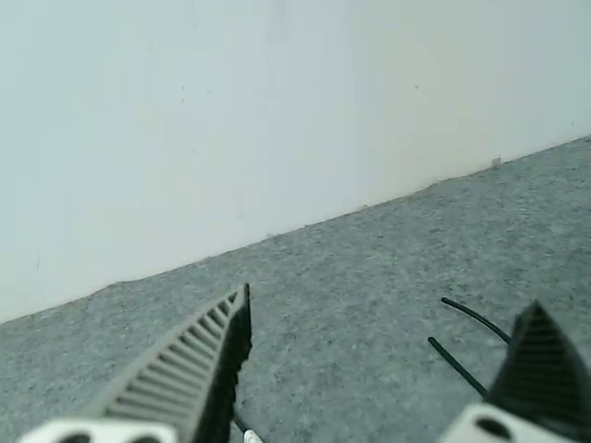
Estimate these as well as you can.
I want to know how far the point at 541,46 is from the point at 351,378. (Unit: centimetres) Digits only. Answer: 45.5
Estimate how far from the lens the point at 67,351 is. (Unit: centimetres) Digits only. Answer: 38.8
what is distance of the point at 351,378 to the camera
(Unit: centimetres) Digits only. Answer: 28.6
